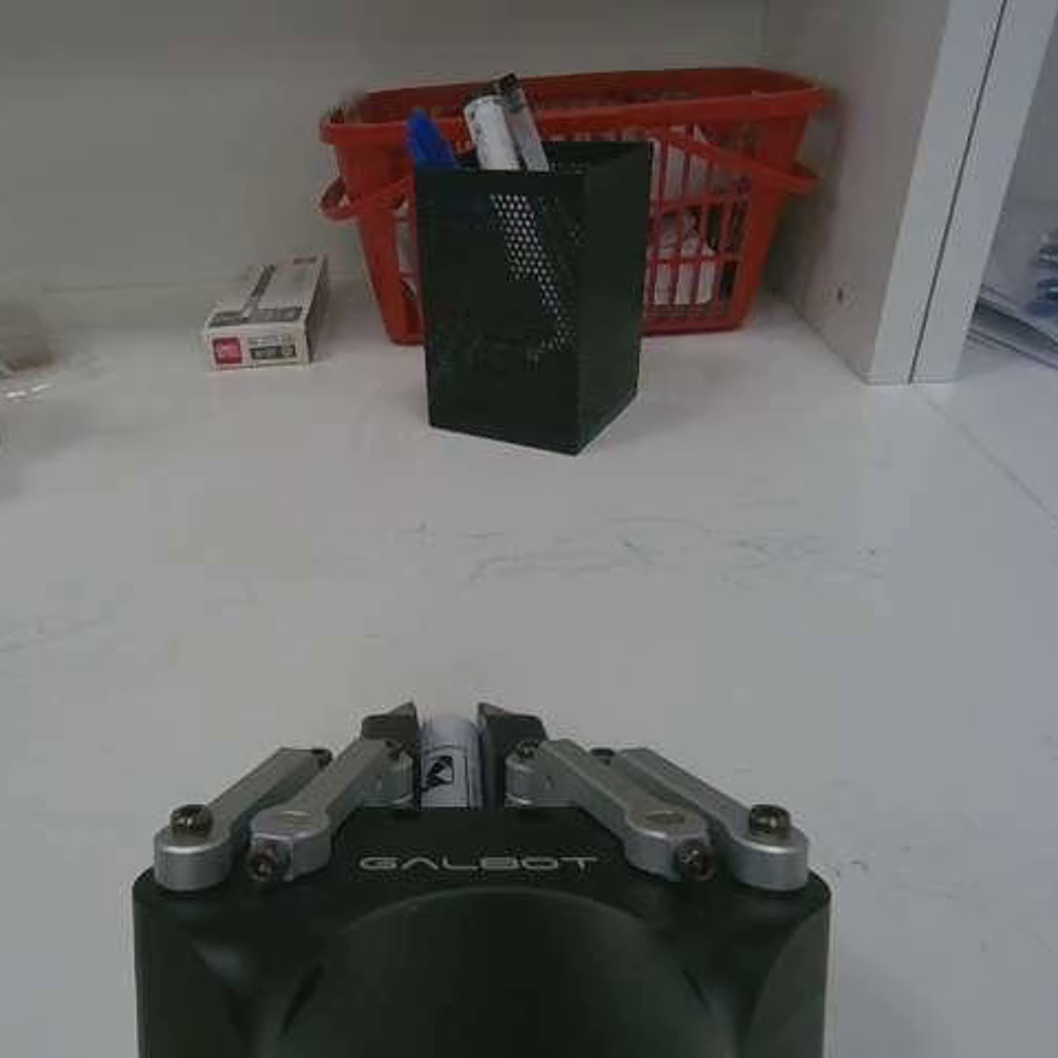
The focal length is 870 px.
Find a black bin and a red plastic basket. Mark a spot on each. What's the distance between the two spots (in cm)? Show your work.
Black bin: at (532, 254), depth ≈ 32.0 cm
Red plastic basket: at (721, 126), depth ≈ 39.2 cm
Gap in the image plane ≈ 12.8 cm
Depth gap = 39.2 − 32.0 = 7.2 cm
Distance = √(gap in the image plane² + depth gap²) = √(12.8² + 7.2²) = 14.7 cm
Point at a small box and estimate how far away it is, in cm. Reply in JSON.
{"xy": [263, 325], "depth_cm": 46.0}
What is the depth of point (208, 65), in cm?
55.3
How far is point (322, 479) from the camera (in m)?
0.354
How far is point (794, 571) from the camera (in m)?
0.276
